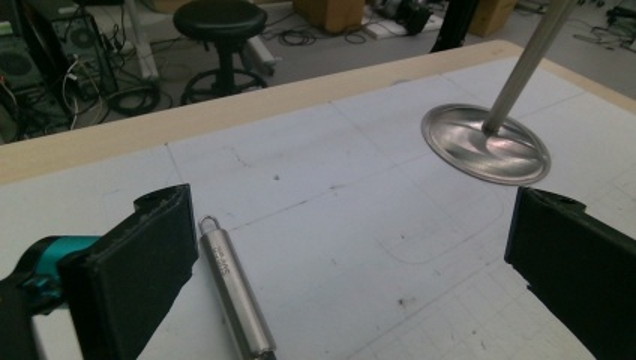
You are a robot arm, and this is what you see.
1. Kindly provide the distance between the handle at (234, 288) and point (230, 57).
Around 1170 mm, point to point.
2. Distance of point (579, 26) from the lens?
Its depth is about 2745 mm.
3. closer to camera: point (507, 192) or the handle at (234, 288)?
Should be the handle at (234, 288).
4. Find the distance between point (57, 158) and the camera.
That's 321 mm.
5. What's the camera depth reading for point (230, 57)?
It's 1221 mm away.
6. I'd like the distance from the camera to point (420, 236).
It's 280 mm away.
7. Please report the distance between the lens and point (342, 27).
2134 mm or so.
